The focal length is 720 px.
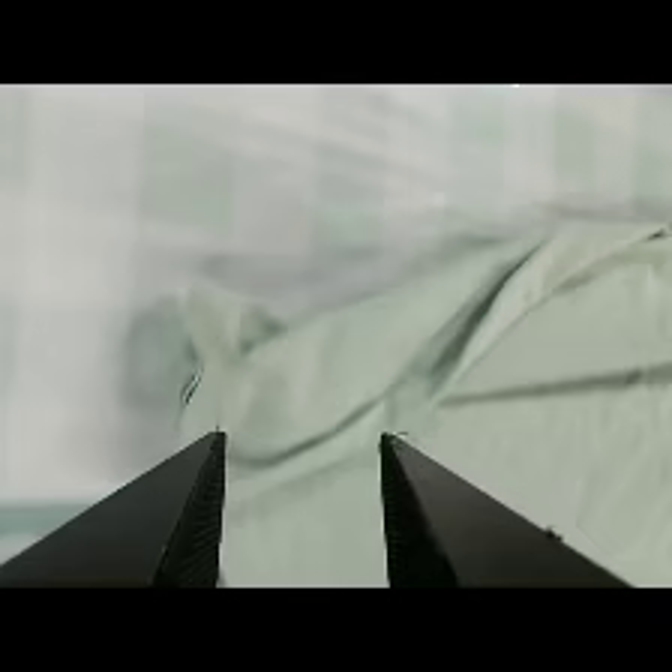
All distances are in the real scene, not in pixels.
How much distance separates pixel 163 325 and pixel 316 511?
107 mm

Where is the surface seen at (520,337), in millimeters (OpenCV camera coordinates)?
(110, -5, 383)

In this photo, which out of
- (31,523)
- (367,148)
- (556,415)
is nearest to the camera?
(31,523)

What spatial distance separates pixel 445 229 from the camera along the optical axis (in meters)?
0.352

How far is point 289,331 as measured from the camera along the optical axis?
304 millimetres

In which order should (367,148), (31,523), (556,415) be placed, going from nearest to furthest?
(31,523) < (367,148) < (556,415)

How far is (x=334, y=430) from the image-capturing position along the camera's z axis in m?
0.319

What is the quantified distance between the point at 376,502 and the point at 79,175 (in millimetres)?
190

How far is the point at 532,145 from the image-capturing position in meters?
0.387

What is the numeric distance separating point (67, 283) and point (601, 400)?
1.024ft

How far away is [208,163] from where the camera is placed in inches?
11.18

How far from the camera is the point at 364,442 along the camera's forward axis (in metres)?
0.328

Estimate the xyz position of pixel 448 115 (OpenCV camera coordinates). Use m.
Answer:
(0.066, -0.114, 0.353)

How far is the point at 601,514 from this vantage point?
1.407 feet

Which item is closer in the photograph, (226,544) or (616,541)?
(226,544)

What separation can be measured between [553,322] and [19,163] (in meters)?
0.282

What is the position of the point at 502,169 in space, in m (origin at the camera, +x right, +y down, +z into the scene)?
(0.098, -0.092, 0.373)

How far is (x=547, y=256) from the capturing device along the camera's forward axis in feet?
1.287

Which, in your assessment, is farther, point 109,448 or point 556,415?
point 556,415

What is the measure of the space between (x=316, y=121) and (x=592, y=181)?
0.190m

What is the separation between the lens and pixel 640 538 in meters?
0.452

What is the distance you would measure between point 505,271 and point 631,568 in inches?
8.46

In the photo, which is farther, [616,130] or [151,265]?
[616,130]
